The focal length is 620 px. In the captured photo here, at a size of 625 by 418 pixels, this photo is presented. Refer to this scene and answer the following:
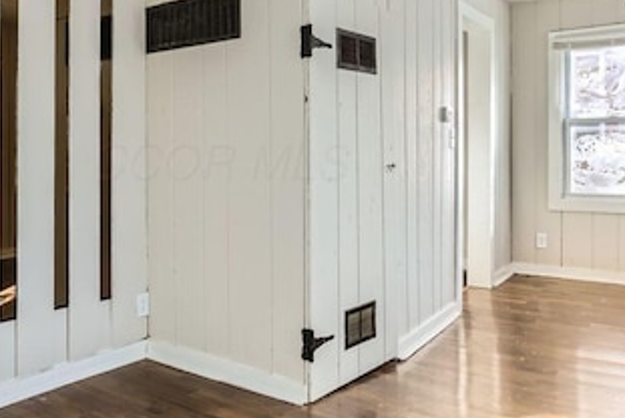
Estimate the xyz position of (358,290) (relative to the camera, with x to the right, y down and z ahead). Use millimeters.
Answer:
(219, 409, 3297)

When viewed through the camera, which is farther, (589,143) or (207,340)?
(589,143)

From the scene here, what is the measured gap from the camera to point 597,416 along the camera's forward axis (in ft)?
9.71

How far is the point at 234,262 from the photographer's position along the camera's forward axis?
3.15m

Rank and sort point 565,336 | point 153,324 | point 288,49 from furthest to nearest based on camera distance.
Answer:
1. point 565,336
2. point 153,324
3. point 288,49

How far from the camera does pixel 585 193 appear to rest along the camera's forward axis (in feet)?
19.2

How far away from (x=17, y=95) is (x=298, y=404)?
1.92m

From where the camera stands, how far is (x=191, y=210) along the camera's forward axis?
3.27 metres

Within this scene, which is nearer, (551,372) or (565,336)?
(551,372)

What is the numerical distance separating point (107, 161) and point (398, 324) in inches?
73.9

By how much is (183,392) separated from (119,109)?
1498 millimetres

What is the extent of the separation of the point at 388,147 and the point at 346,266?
2.48 ft

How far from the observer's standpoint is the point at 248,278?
122 inches

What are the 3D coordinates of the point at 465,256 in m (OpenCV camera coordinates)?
(1.25, 0.38, 5.54)

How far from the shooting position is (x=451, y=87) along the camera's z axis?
14.4 feet

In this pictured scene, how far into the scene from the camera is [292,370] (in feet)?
9.79

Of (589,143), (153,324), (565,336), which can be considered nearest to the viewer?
(153,324)

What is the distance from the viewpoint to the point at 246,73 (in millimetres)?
3029

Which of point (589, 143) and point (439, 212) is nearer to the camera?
point (439, 212)

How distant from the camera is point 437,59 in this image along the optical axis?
4152 millimetres

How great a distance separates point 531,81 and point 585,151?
2.56 feet

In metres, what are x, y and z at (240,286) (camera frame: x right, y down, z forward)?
(-0.37, 0.38, 3.13)

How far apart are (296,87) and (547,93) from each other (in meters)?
3.74
